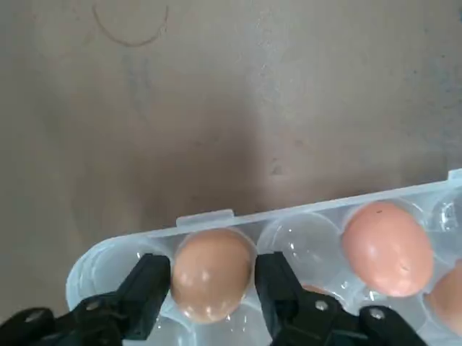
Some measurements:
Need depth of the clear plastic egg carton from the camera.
About 0.164 m.

